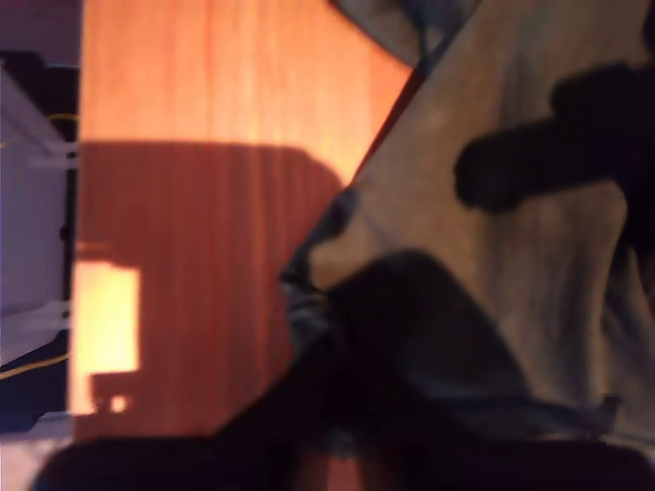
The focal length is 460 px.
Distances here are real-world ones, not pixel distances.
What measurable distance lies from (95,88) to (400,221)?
0.101m

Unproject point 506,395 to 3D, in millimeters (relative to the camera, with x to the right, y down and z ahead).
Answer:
(53, 46, 144)

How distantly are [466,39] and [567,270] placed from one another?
0.273 feet

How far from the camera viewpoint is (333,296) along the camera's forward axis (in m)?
0.142

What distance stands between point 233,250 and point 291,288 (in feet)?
0.069

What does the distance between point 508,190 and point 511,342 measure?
0.049 m

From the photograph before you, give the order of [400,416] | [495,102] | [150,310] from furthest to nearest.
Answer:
[495,102] → [150,310] → [400,416]

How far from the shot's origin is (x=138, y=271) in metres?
0.137

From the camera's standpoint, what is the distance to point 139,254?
13.7 cm

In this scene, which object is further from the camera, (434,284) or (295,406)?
(434,284)

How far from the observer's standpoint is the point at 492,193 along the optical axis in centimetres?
15.5

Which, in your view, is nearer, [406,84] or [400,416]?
[400,416]

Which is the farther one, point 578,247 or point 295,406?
point 578,247

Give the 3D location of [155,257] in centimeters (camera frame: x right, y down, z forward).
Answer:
(-5.3, 0.4, 13.8)

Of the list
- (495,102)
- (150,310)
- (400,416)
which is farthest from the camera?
(495,102)

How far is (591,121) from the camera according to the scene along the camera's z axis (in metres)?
0.158

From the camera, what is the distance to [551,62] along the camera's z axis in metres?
0.160

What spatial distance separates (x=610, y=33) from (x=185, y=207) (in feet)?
0.507

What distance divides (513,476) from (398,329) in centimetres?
9.2

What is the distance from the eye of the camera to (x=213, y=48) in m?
0.146

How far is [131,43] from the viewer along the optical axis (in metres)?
0.142

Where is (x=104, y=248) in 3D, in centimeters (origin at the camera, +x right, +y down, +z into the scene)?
(-6.6, 0.1, 13.6)

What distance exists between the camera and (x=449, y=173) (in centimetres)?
15.4
